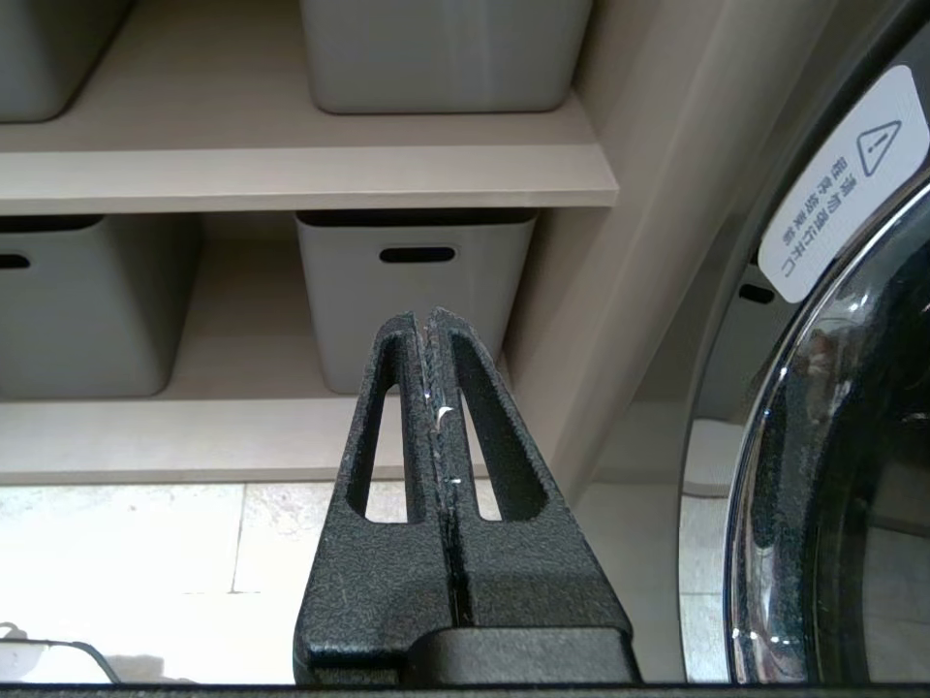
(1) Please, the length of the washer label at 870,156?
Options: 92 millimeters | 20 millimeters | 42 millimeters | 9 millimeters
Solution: 92 millimeters
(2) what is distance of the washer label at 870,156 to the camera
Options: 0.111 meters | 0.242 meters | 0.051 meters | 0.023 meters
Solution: 0.242 meters
